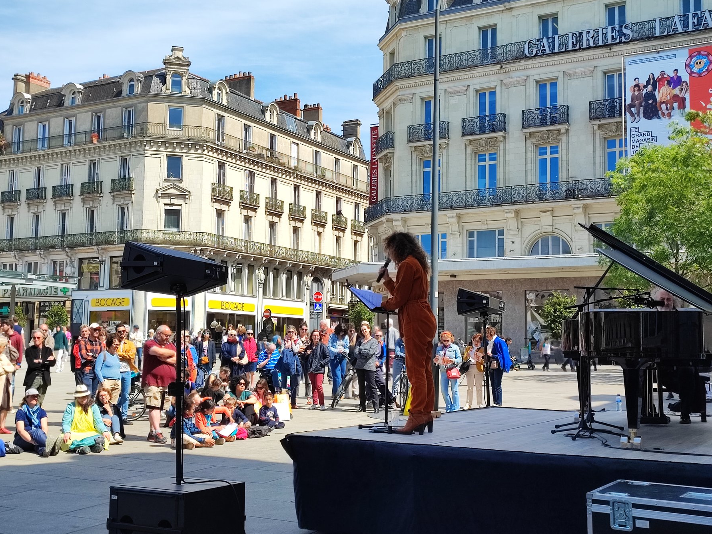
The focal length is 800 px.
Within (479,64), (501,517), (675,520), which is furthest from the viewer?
(479,64)

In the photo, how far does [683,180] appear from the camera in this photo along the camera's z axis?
87.7 ft

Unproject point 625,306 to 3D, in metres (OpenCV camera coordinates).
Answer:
(4.48, 0.66, 13.49)

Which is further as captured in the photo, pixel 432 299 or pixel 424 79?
pixel 424 79

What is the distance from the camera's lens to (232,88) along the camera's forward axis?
5832cm

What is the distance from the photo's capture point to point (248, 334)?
63.0ft

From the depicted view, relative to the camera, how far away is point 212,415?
1292 centimetres

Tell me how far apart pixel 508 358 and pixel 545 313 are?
20.8m

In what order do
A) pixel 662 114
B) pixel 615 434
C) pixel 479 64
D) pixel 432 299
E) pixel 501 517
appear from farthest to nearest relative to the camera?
1. pixel 479 64
2. pixel 662 114
3. pixel 432 299
4. pixel 615 434
5. pixel 501 517

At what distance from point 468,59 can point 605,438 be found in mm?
35483

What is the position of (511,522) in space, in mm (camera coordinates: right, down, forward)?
(1110, 1818, 5748)

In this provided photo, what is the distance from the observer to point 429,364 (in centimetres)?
704

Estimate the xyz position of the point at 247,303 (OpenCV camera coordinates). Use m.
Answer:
(-7.42, 2.51, 54.87)

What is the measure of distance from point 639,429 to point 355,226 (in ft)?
195

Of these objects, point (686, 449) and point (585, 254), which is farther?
point (585, 254)

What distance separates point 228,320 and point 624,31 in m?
30.2

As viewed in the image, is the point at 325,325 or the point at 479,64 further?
the point at 479,64

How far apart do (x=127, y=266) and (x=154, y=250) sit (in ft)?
0.87

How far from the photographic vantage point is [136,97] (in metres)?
52.3

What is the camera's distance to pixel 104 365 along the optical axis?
43.6 feet

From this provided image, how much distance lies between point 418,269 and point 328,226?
56.0 m

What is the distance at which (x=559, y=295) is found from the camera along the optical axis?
37037mm

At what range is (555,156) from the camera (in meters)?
38.2
